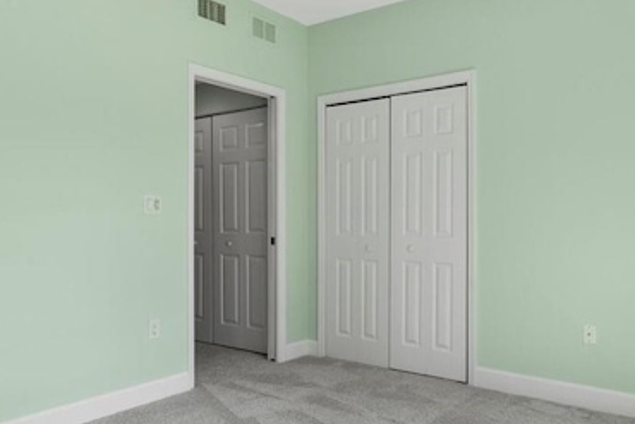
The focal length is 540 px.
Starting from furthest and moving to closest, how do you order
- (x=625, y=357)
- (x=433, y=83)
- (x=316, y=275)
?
(x=316, y=275) > (x=433, y=83) > (x=625, y=357)

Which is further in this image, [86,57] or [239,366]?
[239,366]

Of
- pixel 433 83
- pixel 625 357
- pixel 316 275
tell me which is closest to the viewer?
pixel 625 357

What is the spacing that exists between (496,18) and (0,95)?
305 cm

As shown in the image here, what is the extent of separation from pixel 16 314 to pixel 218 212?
239cm

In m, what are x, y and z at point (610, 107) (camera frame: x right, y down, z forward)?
(1.77, -0.63, 3.21)

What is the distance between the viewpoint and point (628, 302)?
314 centimetres

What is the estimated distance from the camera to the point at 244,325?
192 inches

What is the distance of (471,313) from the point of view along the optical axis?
3.76 m

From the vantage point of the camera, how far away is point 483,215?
147 inches

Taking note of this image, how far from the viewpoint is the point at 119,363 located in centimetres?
336

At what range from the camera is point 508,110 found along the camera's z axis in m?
3.63

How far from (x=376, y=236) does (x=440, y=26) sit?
5.35 ft

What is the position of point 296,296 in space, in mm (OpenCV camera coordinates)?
(-176, 719, 4609)

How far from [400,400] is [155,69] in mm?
2656

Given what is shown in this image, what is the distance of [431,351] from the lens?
3.97m

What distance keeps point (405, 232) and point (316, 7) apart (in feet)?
6.26

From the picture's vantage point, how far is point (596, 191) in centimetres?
326

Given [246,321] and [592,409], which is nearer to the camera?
[592,409]

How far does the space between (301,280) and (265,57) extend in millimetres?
1856

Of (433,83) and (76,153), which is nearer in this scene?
(76,153)

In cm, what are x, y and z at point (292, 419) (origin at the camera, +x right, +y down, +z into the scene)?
(-14, 121, 314)

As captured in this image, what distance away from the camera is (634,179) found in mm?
3122
